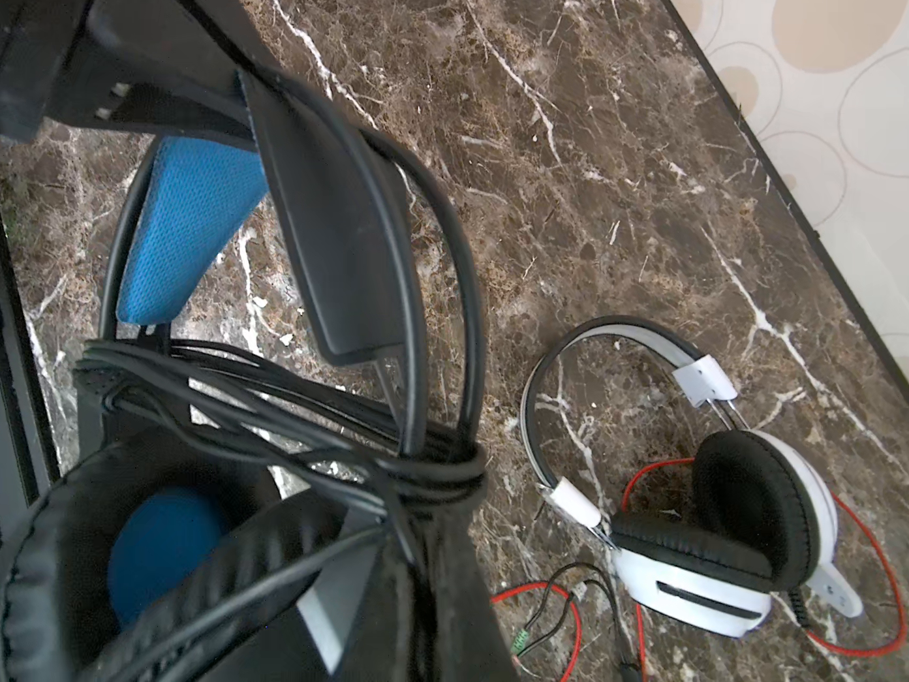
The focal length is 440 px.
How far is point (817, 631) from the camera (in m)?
0.360
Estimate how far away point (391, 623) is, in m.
0.064
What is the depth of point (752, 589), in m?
0.272
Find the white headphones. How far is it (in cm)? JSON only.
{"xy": [703, 574], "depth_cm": 27.4}
